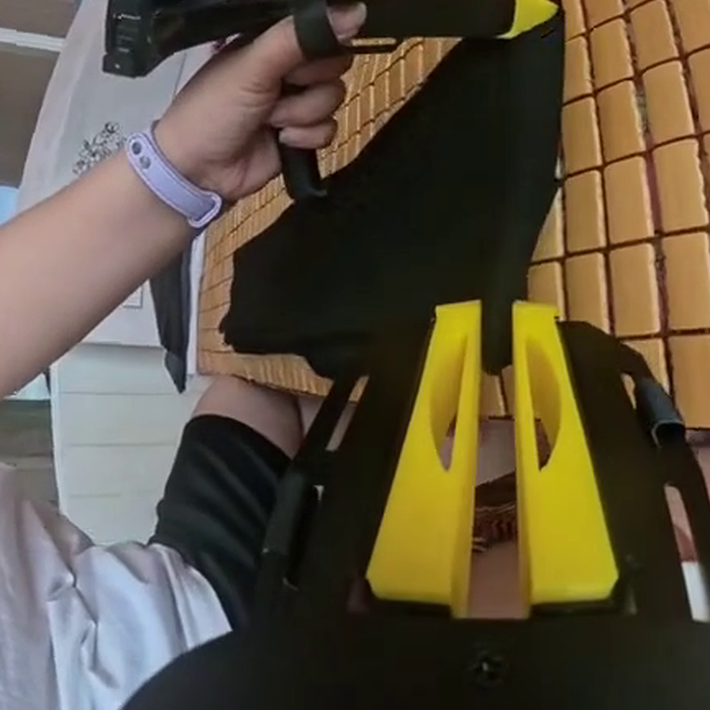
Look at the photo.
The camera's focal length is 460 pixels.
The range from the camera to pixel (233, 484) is 0.53m.
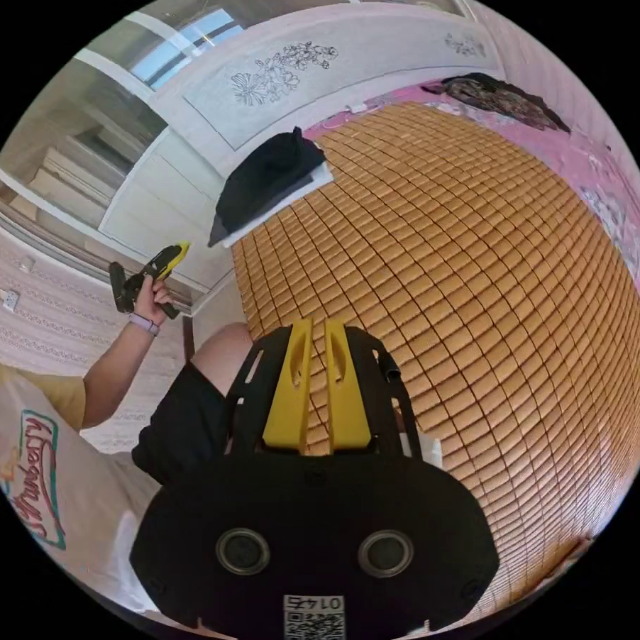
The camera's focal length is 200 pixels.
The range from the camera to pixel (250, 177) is 0.44m.
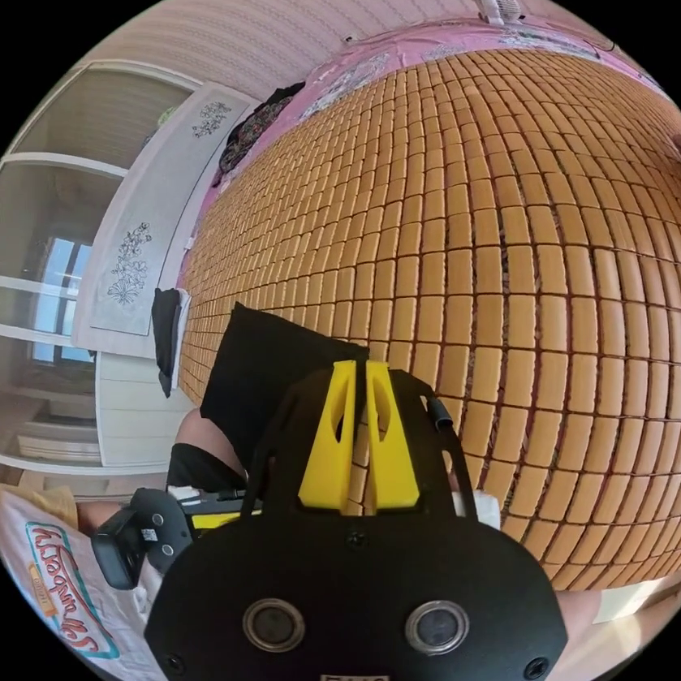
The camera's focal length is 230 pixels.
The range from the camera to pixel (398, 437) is 0.07m.
